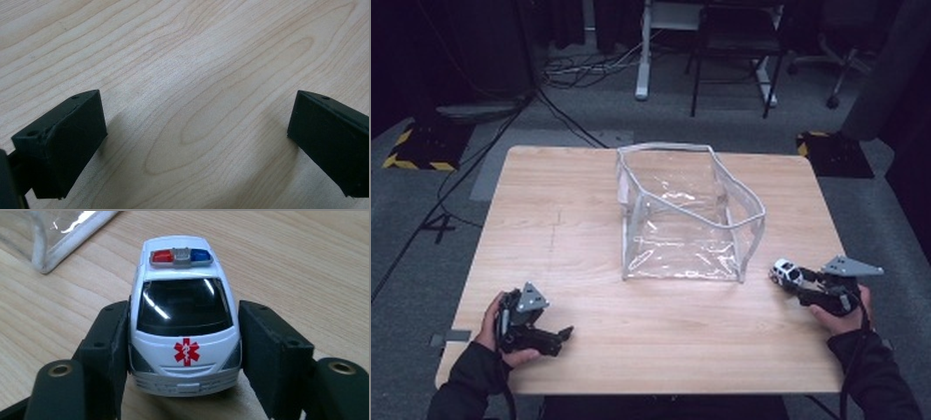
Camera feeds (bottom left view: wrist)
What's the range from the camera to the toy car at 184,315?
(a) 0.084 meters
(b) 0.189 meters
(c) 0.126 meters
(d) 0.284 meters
a
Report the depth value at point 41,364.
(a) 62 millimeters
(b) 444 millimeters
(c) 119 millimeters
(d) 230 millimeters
c
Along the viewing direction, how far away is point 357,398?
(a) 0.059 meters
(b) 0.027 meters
a
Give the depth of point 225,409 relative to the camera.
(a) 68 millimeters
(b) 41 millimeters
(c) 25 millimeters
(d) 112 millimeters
d
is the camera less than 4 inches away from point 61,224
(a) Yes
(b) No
b
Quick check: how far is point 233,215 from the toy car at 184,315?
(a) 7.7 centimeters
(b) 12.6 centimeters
b
